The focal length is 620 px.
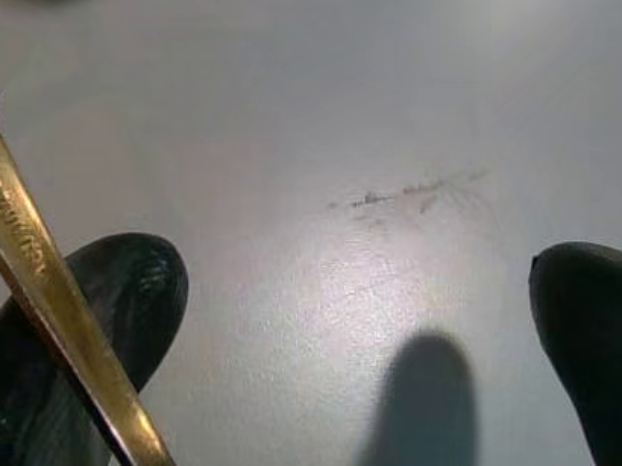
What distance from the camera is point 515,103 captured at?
0.14 meters

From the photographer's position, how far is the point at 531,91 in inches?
5.80

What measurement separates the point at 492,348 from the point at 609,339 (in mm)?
45

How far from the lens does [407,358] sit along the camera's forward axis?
0.12m

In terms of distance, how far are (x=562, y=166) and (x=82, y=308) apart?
4.52 inches

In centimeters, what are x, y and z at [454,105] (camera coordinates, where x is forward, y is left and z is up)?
(14.1, -3.3, 2.9)

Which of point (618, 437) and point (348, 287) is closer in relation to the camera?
point (618, 437)

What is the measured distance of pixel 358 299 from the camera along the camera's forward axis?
0.391 feet

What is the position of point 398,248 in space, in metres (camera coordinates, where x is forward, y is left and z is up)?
(0.125, -0.018, -0.003)

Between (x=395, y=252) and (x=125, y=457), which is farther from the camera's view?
(x=395, y=252)

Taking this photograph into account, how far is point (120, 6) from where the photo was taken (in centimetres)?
12.6

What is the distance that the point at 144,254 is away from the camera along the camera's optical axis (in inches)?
3.46

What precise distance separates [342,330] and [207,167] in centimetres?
4.1

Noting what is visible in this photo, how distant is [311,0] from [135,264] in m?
0.08

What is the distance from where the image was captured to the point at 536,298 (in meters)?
0.10

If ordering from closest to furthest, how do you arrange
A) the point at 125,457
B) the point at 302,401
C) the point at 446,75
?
the point at 125,457, the point at 302,401, the point at 446,75

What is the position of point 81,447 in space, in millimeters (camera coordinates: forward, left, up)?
(67, 25, -23)

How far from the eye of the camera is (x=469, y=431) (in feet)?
0.38

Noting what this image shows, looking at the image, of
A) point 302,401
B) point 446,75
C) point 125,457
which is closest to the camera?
point 125,457

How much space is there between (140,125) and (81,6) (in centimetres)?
2.9

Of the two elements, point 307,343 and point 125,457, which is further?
point 307,343

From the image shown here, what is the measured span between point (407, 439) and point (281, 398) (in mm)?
24

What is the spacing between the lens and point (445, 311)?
12.3cm
